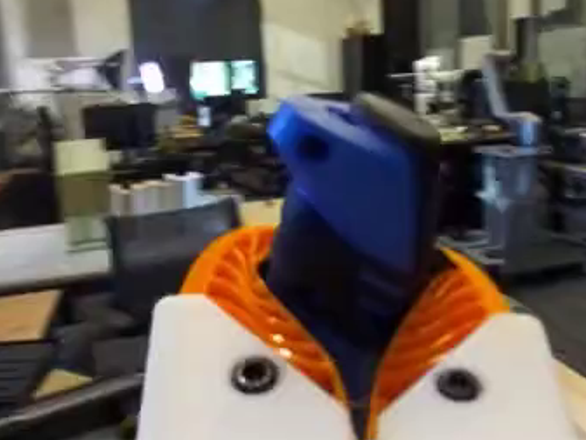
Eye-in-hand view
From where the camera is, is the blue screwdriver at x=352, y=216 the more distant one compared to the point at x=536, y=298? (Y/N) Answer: N
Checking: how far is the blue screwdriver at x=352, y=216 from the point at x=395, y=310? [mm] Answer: Around 27mm
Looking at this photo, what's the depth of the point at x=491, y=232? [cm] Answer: Around 429.2cm
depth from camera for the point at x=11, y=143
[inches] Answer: Around 208.9in
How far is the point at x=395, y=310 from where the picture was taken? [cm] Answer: Around 16.0cm
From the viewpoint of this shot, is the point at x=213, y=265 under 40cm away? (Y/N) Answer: Y
